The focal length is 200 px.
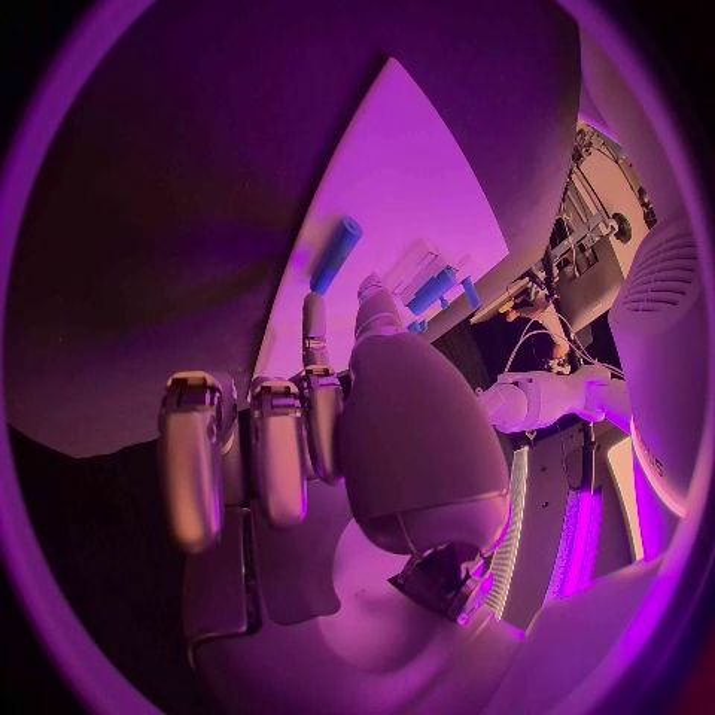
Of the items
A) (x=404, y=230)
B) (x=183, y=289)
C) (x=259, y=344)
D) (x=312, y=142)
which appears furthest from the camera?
(x=259, y=344)

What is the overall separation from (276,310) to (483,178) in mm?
198

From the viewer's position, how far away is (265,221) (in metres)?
0.095

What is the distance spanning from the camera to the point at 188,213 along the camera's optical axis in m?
0.067

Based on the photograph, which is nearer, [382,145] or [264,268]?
[382,145]

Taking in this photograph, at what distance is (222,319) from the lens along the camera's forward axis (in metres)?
0.139

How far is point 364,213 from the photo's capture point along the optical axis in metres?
0.116

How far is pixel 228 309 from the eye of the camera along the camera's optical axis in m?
0.134

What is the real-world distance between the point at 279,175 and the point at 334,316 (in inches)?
5.70

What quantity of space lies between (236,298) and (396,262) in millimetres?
142

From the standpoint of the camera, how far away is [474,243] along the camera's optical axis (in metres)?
0.208

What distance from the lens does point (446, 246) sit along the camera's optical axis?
0.620ft

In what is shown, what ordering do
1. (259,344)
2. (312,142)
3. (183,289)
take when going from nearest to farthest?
(312,142) → (183,289) → (259,344)

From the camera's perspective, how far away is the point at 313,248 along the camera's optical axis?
123 millimetres

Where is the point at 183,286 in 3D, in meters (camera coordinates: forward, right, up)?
(0.096, -0.105, 0.035)

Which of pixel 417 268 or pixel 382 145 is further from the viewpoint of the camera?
pixel 417 268

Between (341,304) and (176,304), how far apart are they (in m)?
0.148

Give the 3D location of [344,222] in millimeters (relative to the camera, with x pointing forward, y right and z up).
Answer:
(105, -4, 62)

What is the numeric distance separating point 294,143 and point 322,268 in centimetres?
6.6

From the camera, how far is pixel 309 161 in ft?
0.256

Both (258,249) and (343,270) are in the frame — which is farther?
(343,270)

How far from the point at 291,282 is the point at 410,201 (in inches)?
3.84

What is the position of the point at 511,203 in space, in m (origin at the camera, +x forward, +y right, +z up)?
(0.165, 0.188, 0.145)
